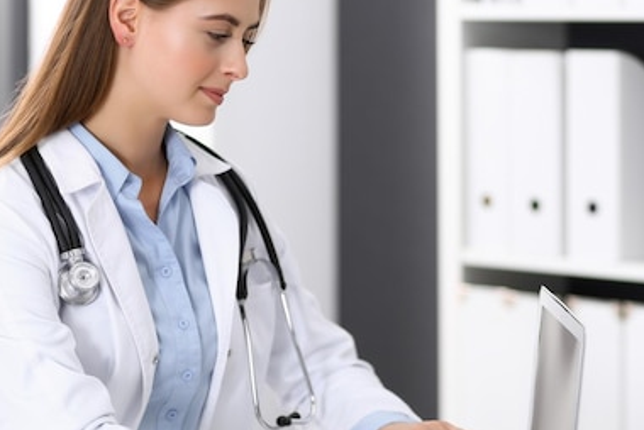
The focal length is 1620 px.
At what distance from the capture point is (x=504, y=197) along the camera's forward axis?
3.01 meters

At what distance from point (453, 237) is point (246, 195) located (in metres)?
1.05

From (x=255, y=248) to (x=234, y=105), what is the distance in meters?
1.12

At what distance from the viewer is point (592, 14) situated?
2.85m

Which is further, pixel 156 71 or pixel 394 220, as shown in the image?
pixel 394 220

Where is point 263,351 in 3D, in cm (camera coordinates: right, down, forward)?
(-7, 17, 205)

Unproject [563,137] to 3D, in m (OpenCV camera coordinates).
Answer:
(0.44, -0.14, 2.94)

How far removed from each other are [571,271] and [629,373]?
0.21m

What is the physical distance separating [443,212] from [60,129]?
4.10ft

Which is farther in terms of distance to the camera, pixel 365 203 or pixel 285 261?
pixel 365 203

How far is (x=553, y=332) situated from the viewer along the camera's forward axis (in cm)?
170

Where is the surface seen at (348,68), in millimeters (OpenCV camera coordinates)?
(55, -307, 3401)

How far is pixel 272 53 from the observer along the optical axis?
3.24 m

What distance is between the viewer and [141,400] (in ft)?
6.11

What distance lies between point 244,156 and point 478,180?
0.47m

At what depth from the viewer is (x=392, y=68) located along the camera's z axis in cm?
337

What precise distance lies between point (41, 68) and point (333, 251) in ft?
5.02

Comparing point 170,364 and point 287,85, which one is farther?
point 287,85

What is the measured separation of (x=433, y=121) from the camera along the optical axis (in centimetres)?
332

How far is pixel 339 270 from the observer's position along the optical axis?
3.44 meters

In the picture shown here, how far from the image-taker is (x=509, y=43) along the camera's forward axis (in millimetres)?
3144
